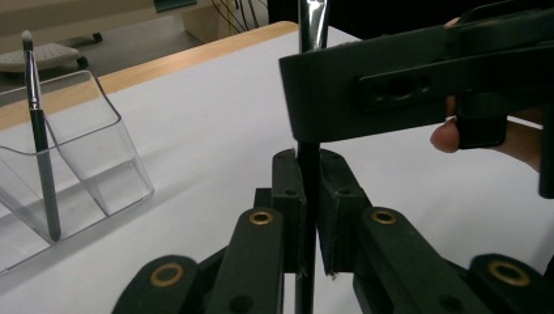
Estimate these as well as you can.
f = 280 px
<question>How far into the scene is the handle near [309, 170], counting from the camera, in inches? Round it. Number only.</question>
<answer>4</answer>
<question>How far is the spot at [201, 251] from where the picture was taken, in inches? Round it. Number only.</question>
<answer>9</answer>
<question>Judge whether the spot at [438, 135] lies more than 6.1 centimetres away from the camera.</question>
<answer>Yes</answer>
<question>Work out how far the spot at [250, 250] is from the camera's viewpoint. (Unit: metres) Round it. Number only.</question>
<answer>0.06</answer>
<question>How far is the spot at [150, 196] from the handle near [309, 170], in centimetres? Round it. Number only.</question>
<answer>21</answer>
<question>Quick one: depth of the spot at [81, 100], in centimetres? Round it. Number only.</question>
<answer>23</answer>
